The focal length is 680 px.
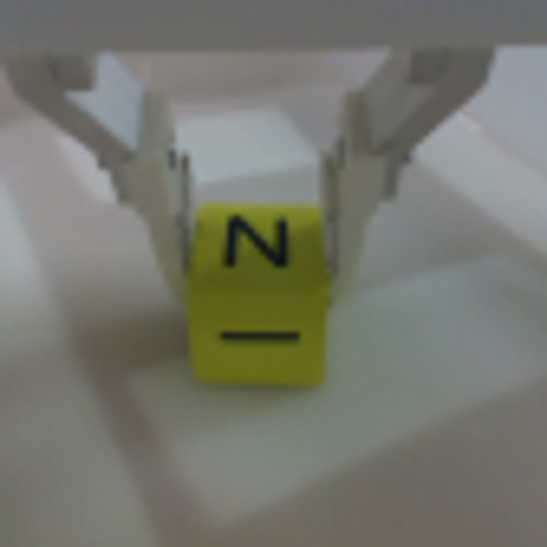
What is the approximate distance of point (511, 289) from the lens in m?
0.222

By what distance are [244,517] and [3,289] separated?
3.99 inches

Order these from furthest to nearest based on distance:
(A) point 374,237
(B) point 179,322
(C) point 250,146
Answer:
1. (C) point 250,146
2. (A) point 374,237
3. (B) point 179,322

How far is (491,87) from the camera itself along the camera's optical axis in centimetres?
32.0

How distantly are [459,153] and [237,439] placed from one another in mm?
175

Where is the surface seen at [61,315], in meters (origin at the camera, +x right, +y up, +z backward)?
(-0.062, -0.012, -0.197)

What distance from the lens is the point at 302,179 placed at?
0.861 ft

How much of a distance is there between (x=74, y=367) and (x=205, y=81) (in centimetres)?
17.3

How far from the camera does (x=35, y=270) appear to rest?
0.210 meters

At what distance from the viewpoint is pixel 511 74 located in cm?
32.0

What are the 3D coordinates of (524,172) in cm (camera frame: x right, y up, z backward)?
(10.0, 4.2, -28.3)

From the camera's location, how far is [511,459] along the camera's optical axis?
0.562 ft

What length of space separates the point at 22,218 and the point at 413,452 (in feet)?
0.481

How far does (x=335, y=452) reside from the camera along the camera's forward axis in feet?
0.553

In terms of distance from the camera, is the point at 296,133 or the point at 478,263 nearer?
the point at 478,263

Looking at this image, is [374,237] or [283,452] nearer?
[283,452]

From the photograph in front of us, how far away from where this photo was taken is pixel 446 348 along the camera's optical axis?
0.199 metres

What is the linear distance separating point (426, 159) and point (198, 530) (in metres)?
0.186

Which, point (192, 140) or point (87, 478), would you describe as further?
point (192, 140)

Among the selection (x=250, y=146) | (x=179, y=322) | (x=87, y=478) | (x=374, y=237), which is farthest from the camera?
(x=250, y=146)

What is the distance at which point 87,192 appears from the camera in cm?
24.3

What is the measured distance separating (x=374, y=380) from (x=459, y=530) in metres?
0.045

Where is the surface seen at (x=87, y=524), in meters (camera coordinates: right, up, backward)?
(-0.042, -0.054, -0.150)
